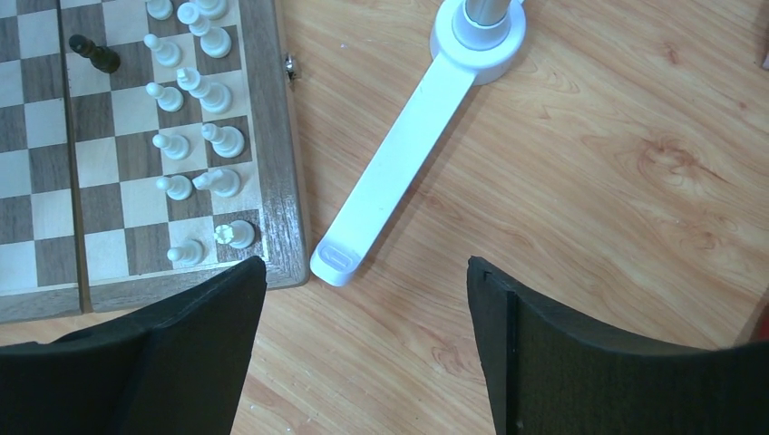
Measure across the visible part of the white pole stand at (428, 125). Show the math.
Physical size ~ 17.2 cm
Edge pixels: (348, 281), (480, 26)
Size in pixels = sqrt((480 - 348)**2 + (281 - 26)**2) = 287 px
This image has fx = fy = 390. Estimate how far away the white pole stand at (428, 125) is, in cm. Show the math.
Distance from the camera = focal length * physical size / size in pixels = 390 * 17.2 / 287 = 23.4 cm
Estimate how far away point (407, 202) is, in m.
0.268
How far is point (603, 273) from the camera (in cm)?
25.8
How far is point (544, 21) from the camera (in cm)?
26.8
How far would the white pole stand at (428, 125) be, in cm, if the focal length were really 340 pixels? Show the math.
Distance from the camera = focal length * physical size / size in pixels = 340 * 17.2 / 287 = 20.4 cm
